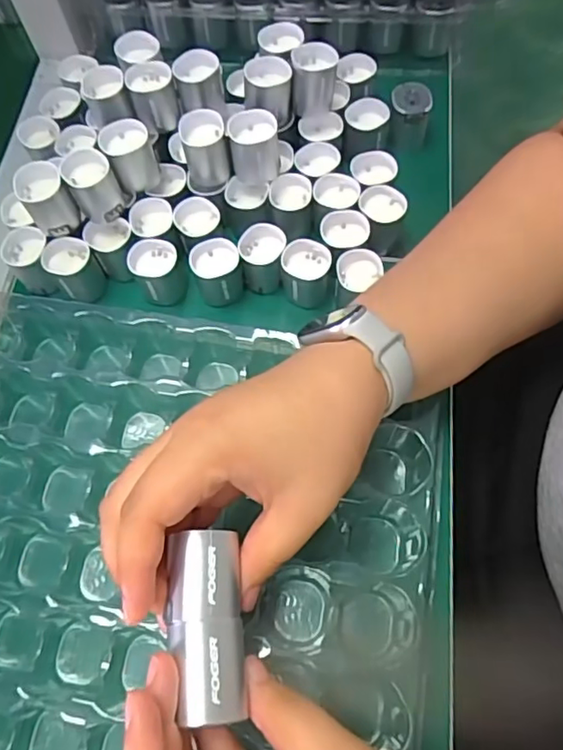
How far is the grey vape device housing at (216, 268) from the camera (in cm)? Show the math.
Opposite edges: (216, 237), (216, 307)
True size ≈ 4.5 cm
Size in the image = 307 - 237 = 70 px
Focal length ≈ 580 px
Distance = focal length × true size / size in the image = 580 × 4.5 / 70 = 37.3 cm
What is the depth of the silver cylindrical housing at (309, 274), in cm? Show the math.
Opposite edges: (307, 239), (307, 309)
True size ≈ 4.5 cm
Size in the image = 309 - 239 = 70 px
Distance = focal length × true size / size in the image = 580 × 4.5 / 70 = 37.3 cm
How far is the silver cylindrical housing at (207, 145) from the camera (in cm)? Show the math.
Opposite edges: (196, 110), (216, 188)
True size ≈ 5.2 cm
Size in the image = √((216 - 196)² + (188 - 110)²) = 81 px
Distance = focal length × true size / size in the image = 580 × 5.2 / 81 = 37.2 cm
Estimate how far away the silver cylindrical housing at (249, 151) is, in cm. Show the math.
Opposite edges: (253, 109), (253, 185)
True size ≈ 4.9 cm
Size in the image = 185 - 109 = 76 px
Distance = focal length × true size / size in the image = 580 × 4.9 / 76 = 37.4 cm
